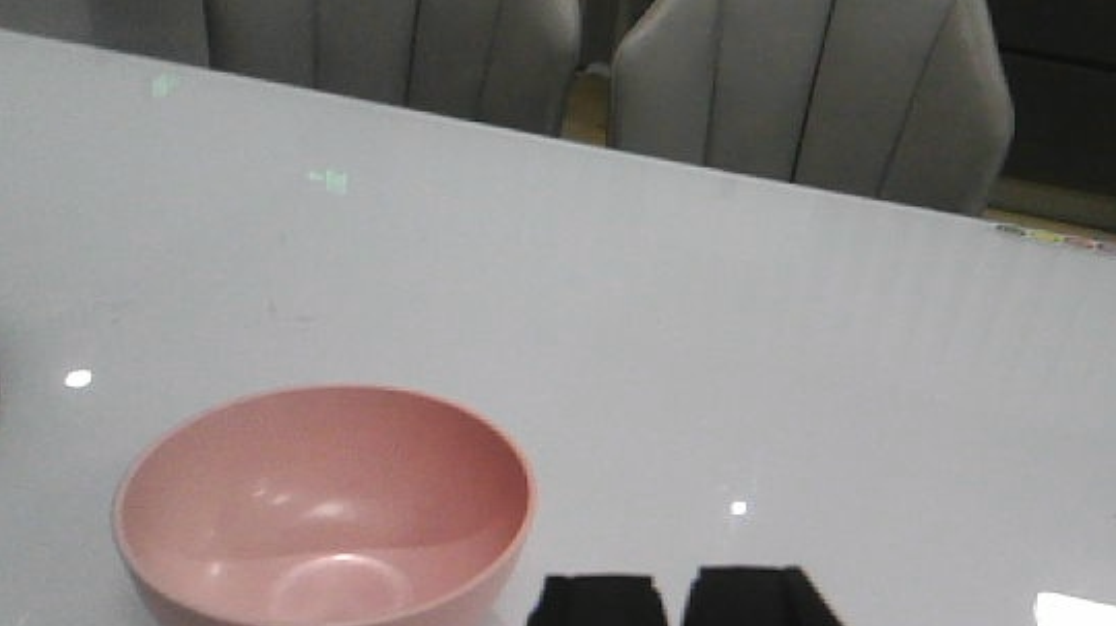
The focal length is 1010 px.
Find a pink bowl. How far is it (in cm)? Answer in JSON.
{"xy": [315, 538], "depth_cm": 39.1}
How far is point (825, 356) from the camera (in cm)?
61.4
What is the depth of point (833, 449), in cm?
52.3
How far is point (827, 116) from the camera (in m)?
1.233
